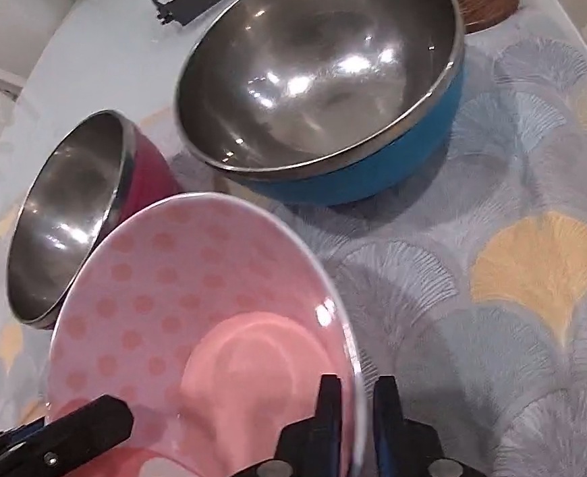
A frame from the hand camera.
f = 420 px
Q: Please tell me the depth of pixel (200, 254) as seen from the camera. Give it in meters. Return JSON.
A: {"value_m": 0.157}
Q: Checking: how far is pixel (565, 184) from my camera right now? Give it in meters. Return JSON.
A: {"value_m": 0.134}
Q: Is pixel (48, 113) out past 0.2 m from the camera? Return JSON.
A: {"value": true}
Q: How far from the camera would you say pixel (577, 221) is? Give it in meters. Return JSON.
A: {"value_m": 0.127}
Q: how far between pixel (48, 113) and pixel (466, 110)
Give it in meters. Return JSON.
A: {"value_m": 0.514}
